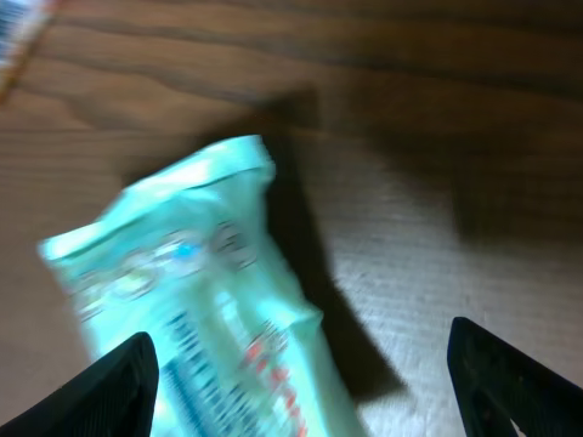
[INFO] distance between the surface at (185,200) and the surface at (248,72): 49 millimeters
[INFO] sensor-to-surface at (570,270) distance: 111 millimeters
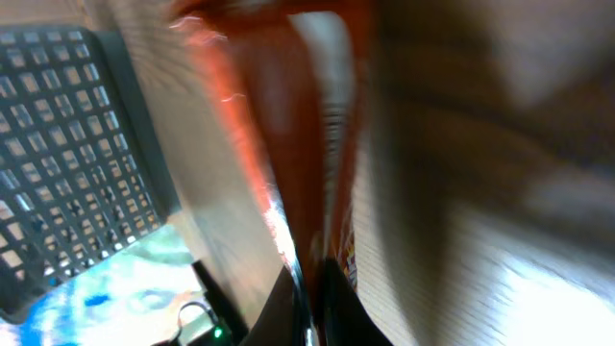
[INFO] distance between the surface at (330,302) and the surface at (71,162): 494 millimeters
[INFO] sensor-to-surface at (71,162) distance: 432 millimeters
